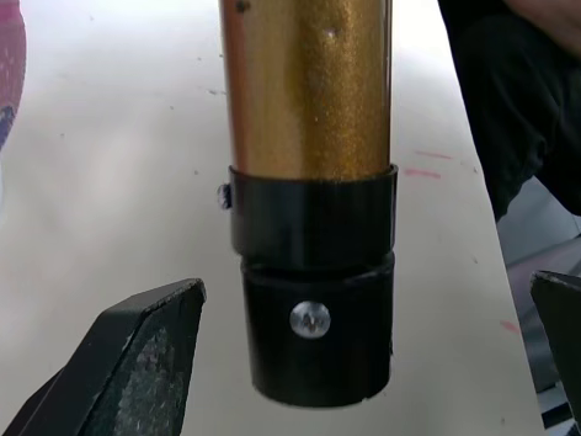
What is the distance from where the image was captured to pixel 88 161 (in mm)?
224

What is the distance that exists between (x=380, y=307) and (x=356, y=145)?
30 mm

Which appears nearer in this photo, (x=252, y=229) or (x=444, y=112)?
(x=252, y=229)

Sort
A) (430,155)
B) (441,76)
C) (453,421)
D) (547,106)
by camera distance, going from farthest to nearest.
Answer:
(547,106), (441,76), (430,155), (453,421)

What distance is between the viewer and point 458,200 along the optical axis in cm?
25.0

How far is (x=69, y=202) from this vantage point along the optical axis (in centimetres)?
20.3

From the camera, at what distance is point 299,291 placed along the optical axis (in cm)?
8.3

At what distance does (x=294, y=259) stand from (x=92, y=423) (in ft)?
0.13

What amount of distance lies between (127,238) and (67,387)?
5.40 inches

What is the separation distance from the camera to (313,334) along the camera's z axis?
8.5 centimetres

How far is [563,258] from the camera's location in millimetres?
347

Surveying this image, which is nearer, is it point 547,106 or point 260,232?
point 260,232

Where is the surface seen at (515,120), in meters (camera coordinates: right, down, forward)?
(0.328, -0.142, 0.696)

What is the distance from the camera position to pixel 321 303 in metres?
0.08

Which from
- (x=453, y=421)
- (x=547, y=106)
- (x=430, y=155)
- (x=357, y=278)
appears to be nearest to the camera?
(x=357, y=278)

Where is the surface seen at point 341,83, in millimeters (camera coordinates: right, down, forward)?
(9, -23, 85)

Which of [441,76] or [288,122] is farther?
[441,76]

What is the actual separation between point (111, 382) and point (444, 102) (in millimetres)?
311

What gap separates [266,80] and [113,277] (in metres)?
0.12

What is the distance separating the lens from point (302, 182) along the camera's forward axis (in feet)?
0.29

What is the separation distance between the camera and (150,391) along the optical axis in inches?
2.88

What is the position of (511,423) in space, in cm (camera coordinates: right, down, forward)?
(7.6, 7.0, 15.8)
